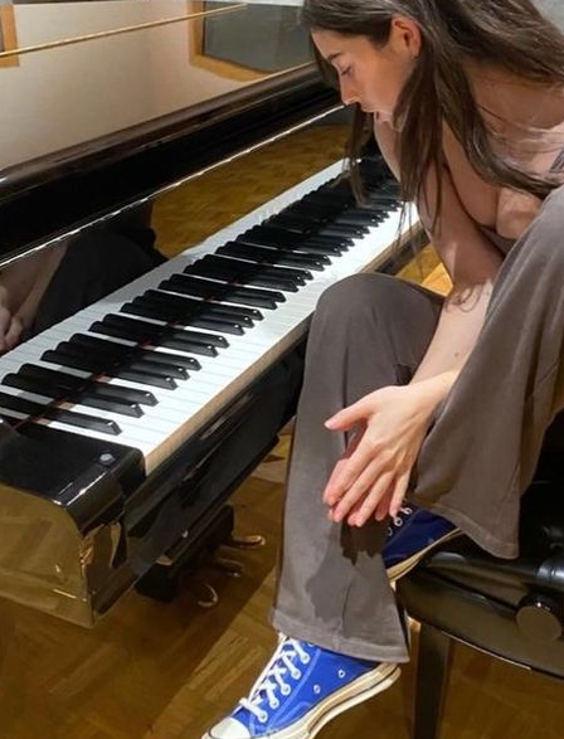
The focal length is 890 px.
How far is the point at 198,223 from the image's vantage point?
120 centimetres

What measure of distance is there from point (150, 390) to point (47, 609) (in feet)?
0.81

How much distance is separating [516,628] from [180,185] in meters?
0.68

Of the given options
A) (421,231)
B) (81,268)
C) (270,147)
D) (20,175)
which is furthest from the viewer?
(421,231)

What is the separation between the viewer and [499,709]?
1.49m

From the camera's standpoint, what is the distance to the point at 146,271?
114cm

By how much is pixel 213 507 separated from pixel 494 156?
53 cm

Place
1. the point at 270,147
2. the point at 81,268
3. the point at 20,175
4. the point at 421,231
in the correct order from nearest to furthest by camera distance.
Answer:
the point at 20,175 → the point at 81,268 → the point at 270,147 → the point at 421,231

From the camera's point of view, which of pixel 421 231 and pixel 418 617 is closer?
pixel 418 617

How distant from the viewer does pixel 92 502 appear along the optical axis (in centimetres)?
81

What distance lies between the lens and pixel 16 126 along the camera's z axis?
1033 mm

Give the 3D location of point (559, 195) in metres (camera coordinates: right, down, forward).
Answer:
(0.28, -0.18, 0.91)

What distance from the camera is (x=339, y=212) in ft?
5.10

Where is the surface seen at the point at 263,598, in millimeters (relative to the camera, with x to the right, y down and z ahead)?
(-35, 427, 1714)

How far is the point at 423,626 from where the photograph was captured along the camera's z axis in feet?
3.98

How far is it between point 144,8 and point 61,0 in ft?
9.53

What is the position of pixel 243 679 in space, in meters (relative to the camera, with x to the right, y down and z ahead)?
(-0.06, 0.52, 1.54)

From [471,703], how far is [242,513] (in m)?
0.62

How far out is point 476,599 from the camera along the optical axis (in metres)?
1.10

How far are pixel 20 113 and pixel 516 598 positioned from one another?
2.76ft

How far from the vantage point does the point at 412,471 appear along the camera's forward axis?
1.06 m

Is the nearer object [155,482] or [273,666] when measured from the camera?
[155,482]
